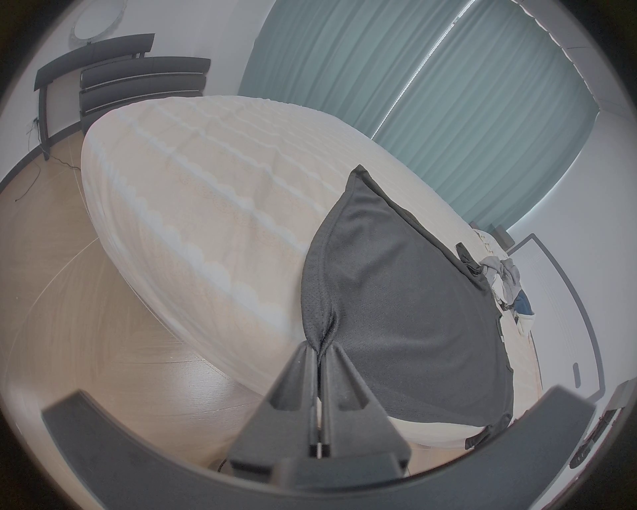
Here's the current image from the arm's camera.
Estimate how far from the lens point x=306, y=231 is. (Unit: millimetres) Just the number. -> 188
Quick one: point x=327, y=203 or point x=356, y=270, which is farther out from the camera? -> point x=327, y=203
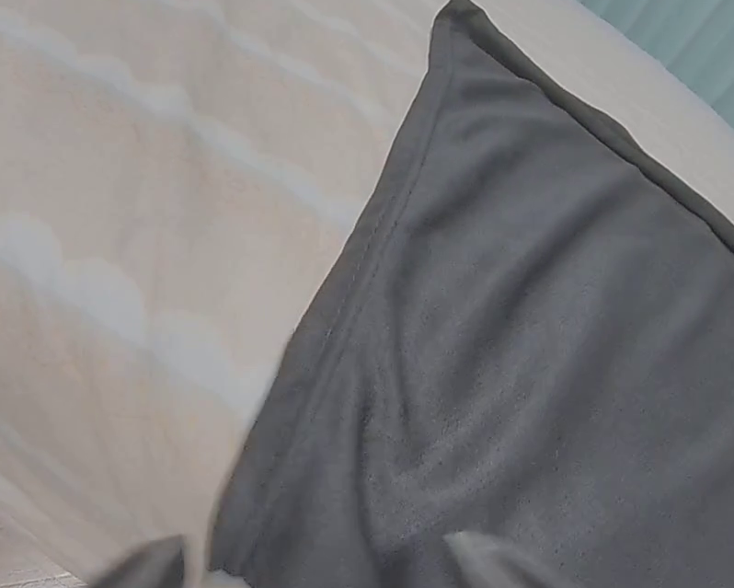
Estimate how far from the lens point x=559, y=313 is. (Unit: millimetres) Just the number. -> 191
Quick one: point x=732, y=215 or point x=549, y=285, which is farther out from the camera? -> point x=732, y=215
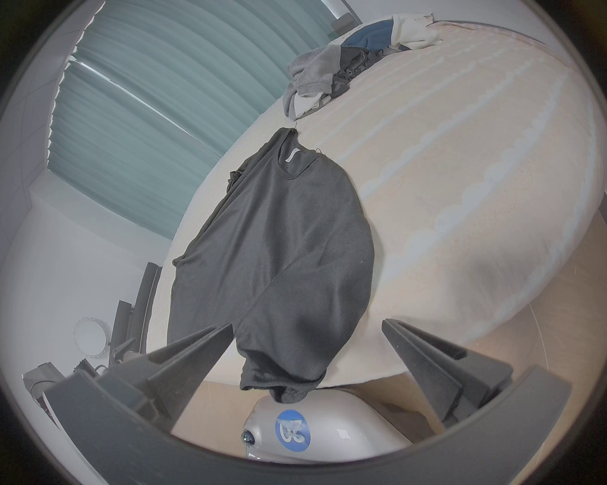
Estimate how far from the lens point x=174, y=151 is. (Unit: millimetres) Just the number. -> 1291
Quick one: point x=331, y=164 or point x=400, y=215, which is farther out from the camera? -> point x=331, y=164
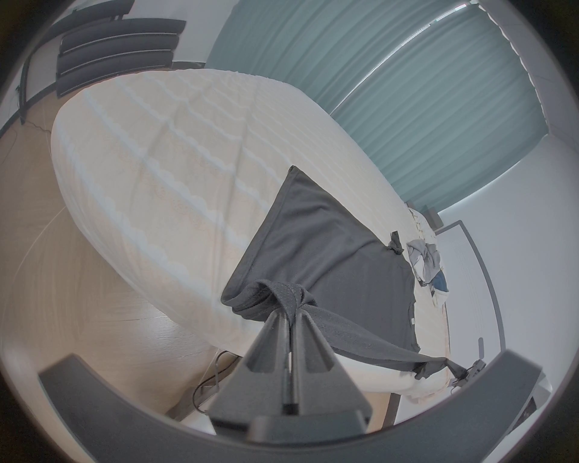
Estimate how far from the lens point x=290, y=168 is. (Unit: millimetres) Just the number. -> 317
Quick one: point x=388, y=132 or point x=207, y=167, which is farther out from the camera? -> point x=388, y=132
